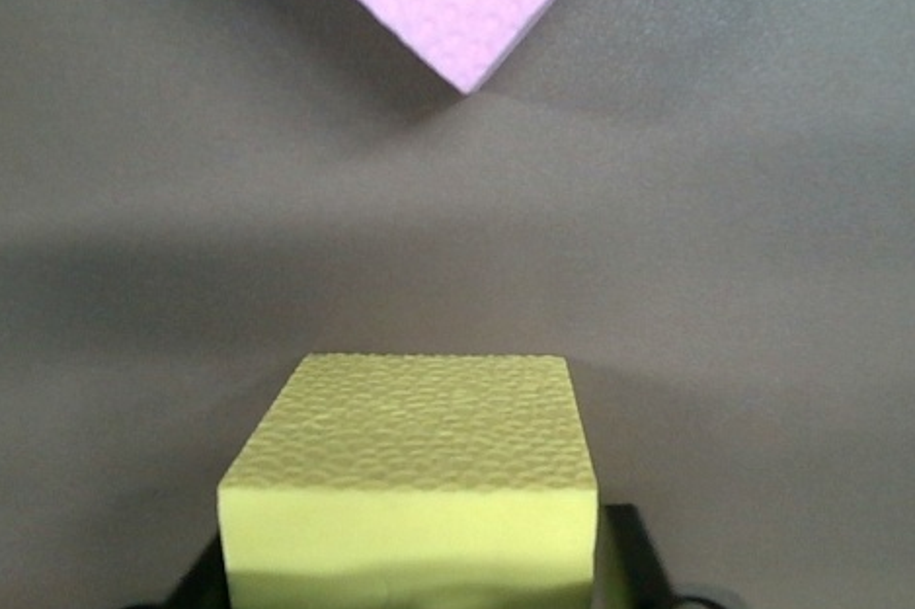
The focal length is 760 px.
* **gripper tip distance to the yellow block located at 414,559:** 5 cm
